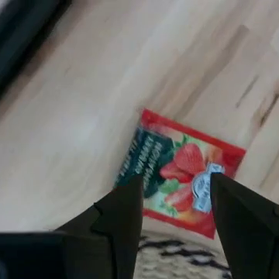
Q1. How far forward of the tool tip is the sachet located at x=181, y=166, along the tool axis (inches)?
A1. 2.0

